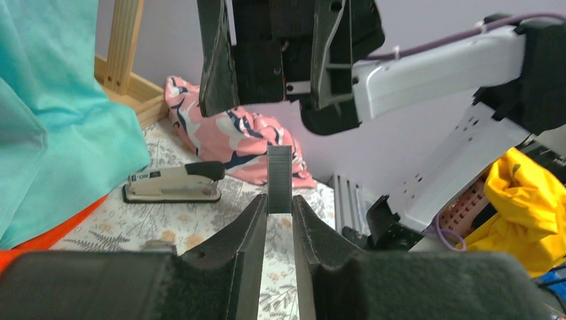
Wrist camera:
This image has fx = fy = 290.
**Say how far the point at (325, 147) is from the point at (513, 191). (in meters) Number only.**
0.433

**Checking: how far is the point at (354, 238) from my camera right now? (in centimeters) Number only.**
58.9

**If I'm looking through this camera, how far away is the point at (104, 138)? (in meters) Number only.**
0.440

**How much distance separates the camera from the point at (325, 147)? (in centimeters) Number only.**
76.9

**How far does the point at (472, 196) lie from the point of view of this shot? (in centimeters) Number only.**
74.7

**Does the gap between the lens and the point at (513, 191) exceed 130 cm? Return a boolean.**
false

